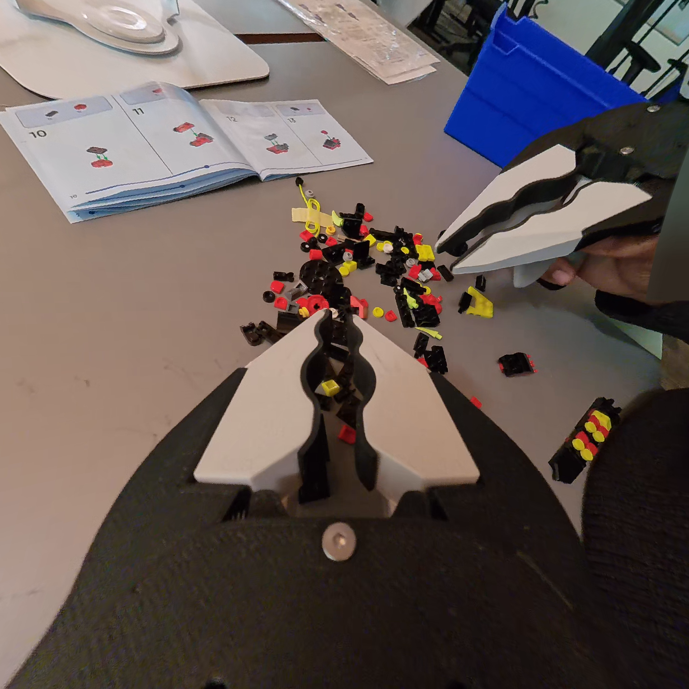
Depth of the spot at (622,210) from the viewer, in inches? 6.0
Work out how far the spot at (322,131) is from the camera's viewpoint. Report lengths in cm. 30.1
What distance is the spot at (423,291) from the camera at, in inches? 9.2
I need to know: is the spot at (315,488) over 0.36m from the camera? no
